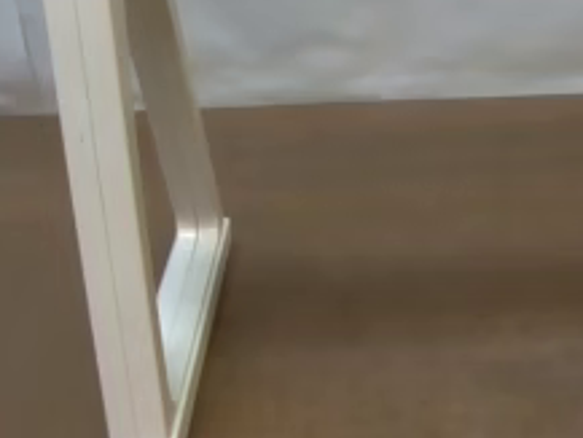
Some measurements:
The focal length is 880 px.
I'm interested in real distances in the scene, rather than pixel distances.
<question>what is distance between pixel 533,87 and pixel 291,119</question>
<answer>6.9 inches.</answer>
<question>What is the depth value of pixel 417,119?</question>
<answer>23.7 inches.</answer>
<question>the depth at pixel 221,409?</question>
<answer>14.9 inches.</answer>
